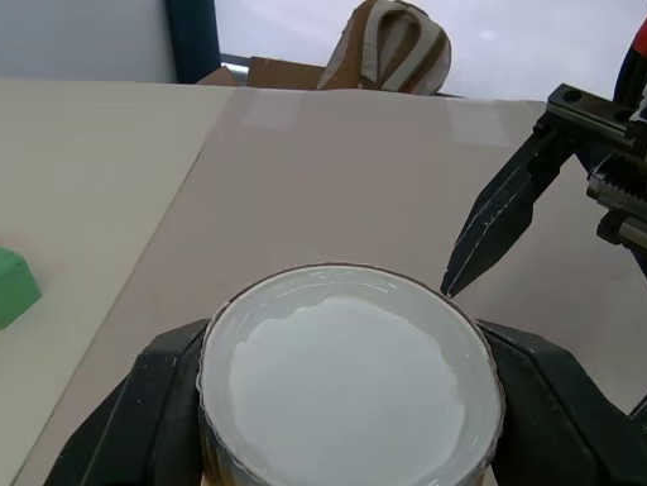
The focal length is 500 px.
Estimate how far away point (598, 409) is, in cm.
6.6
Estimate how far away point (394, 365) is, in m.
0.09
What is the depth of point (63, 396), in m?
0.30
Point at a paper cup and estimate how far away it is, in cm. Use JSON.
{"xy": [349, 385], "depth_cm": 8.3}
